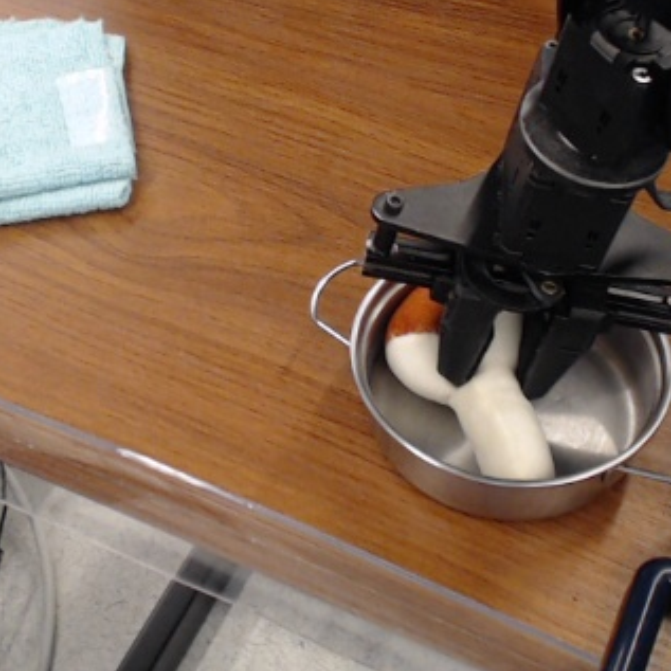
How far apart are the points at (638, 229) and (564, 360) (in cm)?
4.6
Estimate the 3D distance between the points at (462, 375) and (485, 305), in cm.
3.9
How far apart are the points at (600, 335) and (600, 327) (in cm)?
0.5
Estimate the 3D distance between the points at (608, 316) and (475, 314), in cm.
3.8
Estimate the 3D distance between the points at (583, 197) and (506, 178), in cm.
4.0
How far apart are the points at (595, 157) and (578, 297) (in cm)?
6.7
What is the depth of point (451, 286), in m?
0.38
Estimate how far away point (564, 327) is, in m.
0.37
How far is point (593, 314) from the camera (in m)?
0.37
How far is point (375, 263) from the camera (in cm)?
37.9
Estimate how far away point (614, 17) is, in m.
0.31
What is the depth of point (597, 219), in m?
0.34
